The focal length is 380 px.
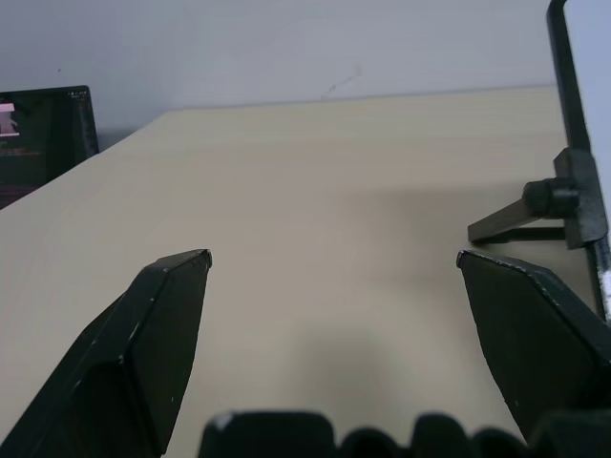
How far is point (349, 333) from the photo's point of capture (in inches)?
6.87

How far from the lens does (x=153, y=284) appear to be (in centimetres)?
7.1

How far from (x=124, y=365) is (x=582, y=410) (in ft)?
0.245

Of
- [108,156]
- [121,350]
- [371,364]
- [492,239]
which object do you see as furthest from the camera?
[108,156]

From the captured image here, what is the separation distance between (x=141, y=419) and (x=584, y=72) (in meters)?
0.177

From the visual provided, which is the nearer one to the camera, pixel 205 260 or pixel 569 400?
pixel 569 400

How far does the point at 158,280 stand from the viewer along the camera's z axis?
7.3 centimetres

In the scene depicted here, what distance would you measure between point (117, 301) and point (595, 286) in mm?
134

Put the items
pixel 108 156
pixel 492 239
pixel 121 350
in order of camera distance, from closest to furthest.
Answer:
pixel 121 350, pixel 492 239, pixel 108 156

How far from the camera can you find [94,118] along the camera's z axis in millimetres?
593

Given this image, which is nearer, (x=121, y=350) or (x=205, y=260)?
(x=121, y=350)

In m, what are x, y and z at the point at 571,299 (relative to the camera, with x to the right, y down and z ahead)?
(0.049, 0.013, 0.069)

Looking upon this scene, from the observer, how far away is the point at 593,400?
60 mm

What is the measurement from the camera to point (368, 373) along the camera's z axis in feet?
0.506

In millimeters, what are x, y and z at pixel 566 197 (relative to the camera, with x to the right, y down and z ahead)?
(87, -11, 124)

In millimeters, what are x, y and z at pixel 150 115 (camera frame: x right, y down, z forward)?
(-257, -191, 620)

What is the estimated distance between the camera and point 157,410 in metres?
0.067

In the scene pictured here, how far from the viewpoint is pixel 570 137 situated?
5.16 inches

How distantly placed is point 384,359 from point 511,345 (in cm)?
8.7

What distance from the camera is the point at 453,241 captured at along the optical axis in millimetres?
226

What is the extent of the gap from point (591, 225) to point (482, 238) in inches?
3.59

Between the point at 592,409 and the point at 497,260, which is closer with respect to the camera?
the point at 592,409
